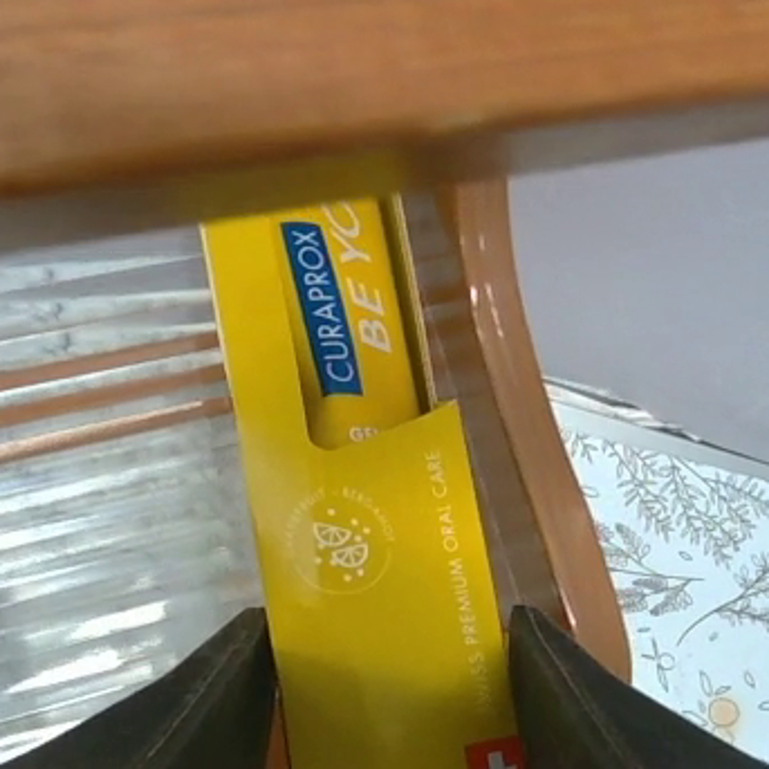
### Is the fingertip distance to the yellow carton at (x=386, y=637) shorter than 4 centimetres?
Yes.

